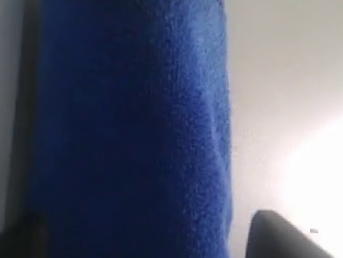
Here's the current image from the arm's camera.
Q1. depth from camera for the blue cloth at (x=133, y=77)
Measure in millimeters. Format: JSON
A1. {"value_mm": 127}

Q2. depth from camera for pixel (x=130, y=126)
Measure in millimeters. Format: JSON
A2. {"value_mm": 126}

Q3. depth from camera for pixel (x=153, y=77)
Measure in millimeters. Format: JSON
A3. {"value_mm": 128}

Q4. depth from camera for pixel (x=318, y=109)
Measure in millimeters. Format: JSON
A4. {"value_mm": 276}

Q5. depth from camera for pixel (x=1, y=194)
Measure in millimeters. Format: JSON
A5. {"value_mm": 144}

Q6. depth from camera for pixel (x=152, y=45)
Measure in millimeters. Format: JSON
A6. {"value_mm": 128}

